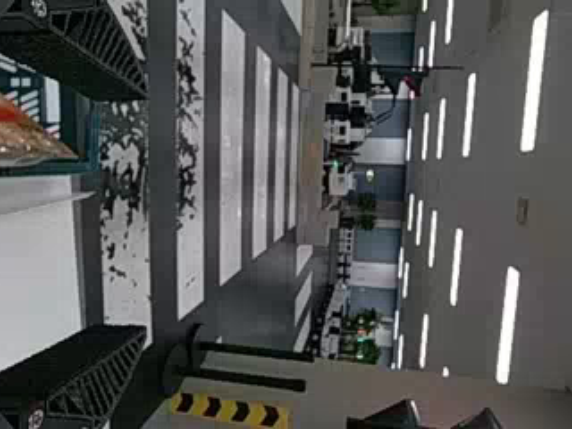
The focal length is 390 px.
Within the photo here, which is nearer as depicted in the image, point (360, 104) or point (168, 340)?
point (168, 340)

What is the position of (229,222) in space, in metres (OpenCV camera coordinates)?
(-0.497, 0.070, 3.457)

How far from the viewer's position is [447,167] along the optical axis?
23.841ft

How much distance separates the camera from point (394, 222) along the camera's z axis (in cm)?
1365.9

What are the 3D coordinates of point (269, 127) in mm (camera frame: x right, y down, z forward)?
(-196, -1020, 4552)

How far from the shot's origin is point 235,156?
3.49m

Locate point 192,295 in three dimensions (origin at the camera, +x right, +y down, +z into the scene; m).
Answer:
(-0.669, 0.582, 2.788)

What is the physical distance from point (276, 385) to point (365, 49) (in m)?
8.64

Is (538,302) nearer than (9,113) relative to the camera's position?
No

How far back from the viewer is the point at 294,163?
6.11 metres

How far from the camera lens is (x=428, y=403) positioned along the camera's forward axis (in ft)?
8.30

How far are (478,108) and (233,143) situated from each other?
3889 millimetres

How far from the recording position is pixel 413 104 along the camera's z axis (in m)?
12.55

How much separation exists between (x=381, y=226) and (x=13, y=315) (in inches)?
541.94

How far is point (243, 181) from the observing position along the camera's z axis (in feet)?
12.32

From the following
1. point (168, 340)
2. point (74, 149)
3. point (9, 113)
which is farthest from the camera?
point (168, 340)

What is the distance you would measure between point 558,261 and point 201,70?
3.05m

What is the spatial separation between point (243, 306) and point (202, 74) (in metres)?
2.30

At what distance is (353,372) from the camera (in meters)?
2.90

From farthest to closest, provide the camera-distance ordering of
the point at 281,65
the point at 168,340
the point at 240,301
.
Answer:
the point at 281,65 → the point at 240,301 → the point at 168,340

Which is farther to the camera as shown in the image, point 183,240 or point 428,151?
point 428,151

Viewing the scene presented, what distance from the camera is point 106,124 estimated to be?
1.78 m

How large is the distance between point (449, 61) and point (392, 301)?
8.83 m
